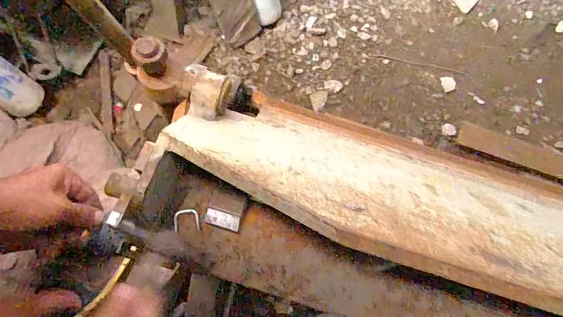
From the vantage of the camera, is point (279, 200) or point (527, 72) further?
point (527, 72)

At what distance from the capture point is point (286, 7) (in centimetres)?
162.4

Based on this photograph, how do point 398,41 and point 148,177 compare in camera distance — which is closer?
point 148,177

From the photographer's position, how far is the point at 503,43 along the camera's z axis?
1642 millimetres

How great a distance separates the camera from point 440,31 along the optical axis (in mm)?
1633

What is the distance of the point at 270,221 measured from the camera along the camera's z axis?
1.602ft

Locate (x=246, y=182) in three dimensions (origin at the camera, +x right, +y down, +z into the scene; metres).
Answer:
(-0.034, 0.024, 0.360)

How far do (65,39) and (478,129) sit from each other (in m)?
1.583

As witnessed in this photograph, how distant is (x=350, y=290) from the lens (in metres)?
0.468

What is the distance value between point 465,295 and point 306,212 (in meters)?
0.290

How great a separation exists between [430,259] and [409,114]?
1.246 meters

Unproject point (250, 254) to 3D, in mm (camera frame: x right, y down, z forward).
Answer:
(-39, 121, 473)

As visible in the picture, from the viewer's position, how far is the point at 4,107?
48.49 inches

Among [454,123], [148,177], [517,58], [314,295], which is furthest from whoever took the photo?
[517,58]

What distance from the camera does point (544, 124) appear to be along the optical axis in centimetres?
149.5

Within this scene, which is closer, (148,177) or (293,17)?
(148,177)

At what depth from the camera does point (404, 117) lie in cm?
146.5

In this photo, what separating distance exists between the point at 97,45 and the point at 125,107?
0.833 ft

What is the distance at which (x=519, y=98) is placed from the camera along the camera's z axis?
1.543 m

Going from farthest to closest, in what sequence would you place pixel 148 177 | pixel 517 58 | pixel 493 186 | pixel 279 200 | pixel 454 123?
pixel 517 58
pixel 454 123
pixel 493 186
pixel 148 177
pixel 279 200

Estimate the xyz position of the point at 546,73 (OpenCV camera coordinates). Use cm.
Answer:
(113.1, -36.4, 159.2)

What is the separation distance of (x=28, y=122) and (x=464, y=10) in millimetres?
1795

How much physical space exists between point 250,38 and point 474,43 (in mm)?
971
